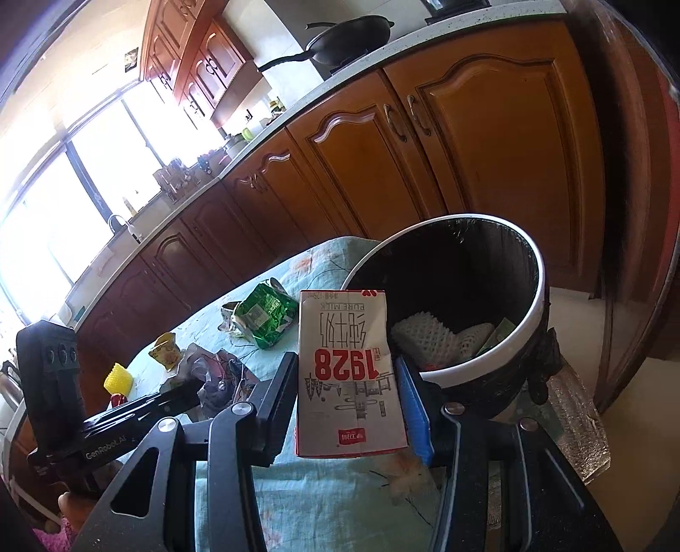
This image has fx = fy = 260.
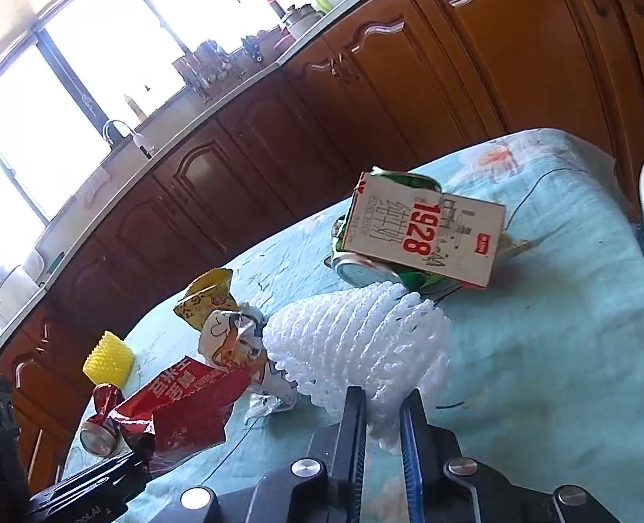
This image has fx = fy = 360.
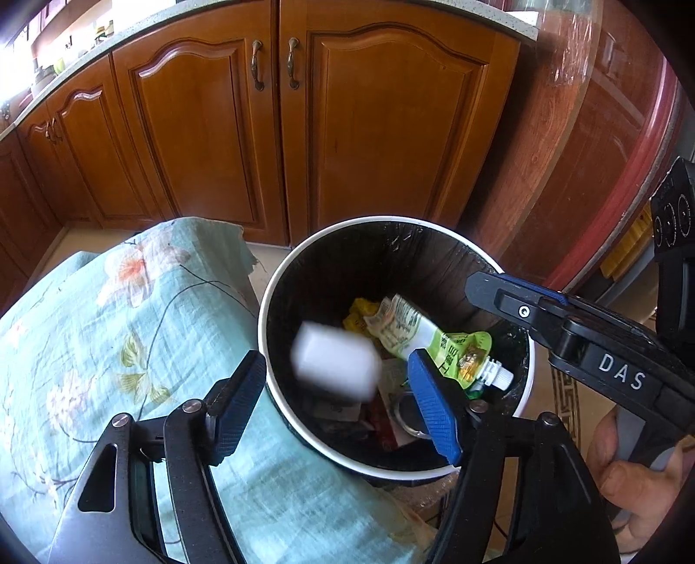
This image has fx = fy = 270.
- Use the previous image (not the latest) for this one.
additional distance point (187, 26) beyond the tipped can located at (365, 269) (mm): 1585
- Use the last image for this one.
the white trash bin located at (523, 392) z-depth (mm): 137
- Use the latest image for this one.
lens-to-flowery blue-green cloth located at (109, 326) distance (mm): 172
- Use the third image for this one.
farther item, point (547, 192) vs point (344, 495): point (547, 192)
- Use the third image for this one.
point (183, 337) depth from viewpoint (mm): 172
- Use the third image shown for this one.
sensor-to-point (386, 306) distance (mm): 250
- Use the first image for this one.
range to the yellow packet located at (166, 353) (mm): 354
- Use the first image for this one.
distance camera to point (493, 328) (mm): 307
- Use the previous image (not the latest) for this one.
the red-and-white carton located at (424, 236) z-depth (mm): 193
